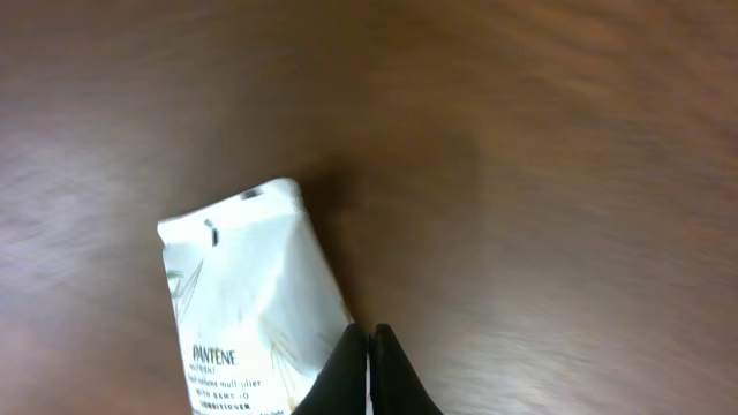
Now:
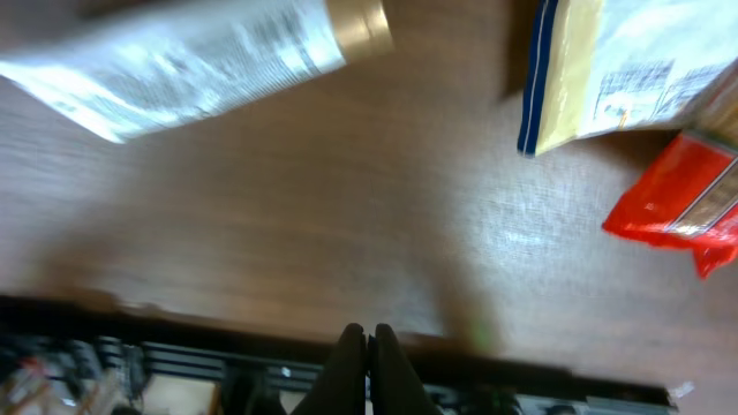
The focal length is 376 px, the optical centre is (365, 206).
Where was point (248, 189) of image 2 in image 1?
out of view
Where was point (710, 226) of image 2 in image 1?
out of view
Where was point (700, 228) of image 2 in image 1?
out of view
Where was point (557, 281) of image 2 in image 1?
out of view
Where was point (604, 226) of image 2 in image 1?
out of view
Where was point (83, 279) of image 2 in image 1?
out of view
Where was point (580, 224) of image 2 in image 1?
out of view
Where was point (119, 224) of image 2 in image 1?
out of view
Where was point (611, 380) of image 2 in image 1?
out of view
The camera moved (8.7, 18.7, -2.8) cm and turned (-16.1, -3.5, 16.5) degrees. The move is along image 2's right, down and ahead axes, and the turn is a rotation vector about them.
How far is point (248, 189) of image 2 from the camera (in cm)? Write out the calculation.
In image 1: out of view, so can't triangulate
Depth ≈ 28.5 cm
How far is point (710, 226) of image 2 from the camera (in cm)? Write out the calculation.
In image 1: out of view, so can't triangulate
Depth ≈ 20.9 cm
